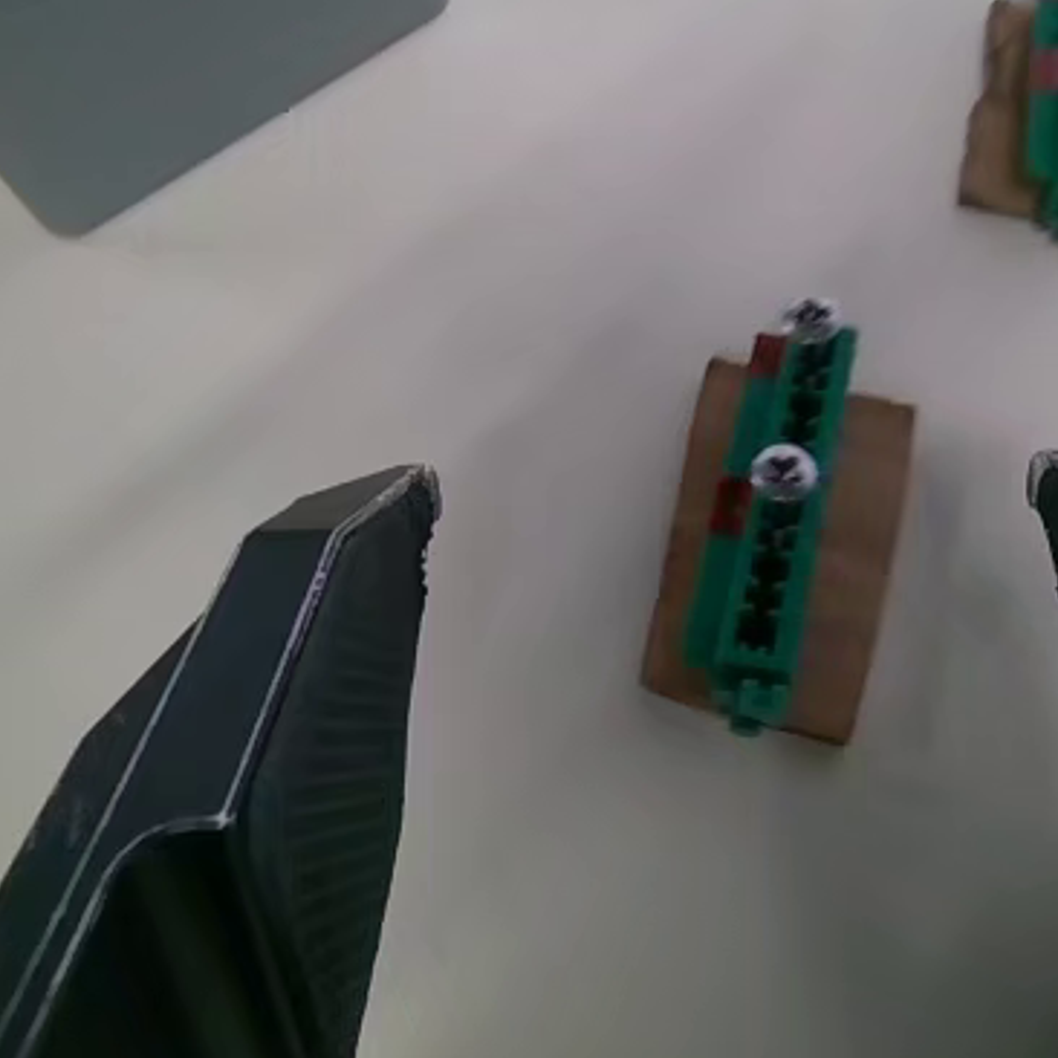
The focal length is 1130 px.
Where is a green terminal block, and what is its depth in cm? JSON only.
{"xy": [747, 625], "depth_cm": 11.9}
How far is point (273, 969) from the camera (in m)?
0.063
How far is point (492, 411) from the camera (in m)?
0.145
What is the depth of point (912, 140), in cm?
16.2
